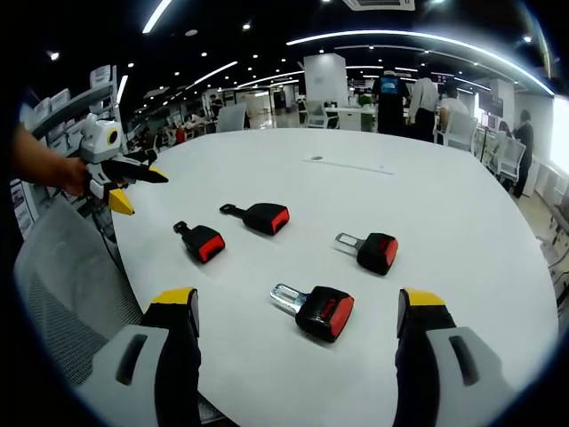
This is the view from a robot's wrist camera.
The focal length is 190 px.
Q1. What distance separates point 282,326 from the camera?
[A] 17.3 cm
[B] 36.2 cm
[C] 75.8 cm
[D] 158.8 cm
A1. A

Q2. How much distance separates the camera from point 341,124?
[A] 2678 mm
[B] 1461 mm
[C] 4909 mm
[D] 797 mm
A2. A

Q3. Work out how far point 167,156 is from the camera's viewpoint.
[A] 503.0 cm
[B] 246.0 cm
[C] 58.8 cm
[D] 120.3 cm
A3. D

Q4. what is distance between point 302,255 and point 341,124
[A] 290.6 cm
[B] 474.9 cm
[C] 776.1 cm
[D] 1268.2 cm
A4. A

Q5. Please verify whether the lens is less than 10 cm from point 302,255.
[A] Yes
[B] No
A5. B

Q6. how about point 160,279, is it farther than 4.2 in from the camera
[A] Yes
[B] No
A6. A

